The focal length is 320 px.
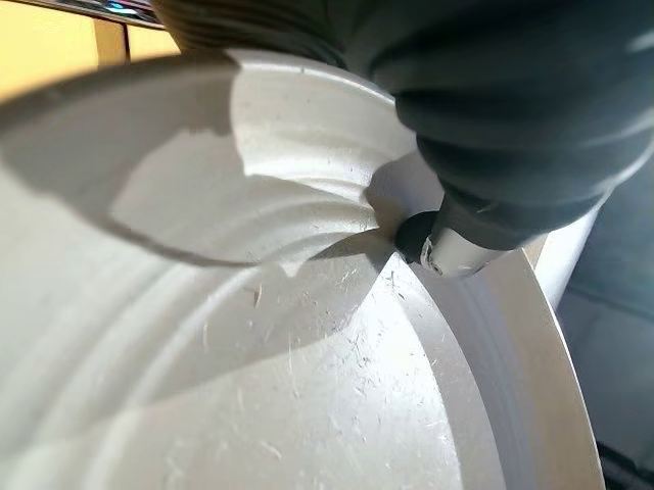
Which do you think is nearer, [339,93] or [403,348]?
[339,93]

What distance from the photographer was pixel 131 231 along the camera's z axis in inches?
2.76

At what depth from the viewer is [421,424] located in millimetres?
121

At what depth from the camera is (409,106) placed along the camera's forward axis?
0.196 ft

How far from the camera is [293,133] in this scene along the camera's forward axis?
80 mm

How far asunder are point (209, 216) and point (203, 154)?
1.8cm

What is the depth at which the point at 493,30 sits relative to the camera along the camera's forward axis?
0.040 meters

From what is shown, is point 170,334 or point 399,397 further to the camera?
point 399,397

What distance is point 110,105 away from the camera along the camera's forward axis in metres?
0.052

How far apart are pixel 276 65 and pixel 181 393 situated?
8.4 centimetres

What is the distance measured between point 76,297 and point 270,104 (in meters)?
0.057

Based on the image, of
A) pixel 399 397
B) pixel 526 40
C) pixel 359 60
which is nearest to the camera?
pixel 526 40

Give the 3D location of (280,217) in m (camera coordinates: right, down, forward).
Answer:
(-0.017, -0.014, 0.098)

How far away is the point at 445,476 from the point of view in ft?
0.398

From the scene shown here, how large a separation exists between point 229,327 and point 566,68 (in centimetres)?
9.3

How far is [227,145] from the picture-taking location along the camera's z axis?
7.3 centimetres

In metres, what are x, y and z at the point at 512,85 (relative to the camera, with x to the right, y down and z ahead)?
(0.025, -0.025, 0.045)

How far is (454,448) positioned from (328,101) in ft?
0.437

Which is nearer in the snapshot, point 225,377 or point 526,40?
point 526,40

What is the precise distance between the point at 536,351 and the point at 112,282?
16.5cm

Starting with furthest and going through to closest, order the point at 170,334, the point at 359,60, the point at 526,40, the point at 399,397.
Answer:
the point at 399,397, the point at 170,334, the point at 359,60, the point at 526,40

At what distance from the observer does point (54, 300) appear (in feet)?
0.199

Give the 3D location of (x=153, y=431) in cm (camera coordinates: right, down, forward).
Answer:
(-4.6, 4.3, 8.1)
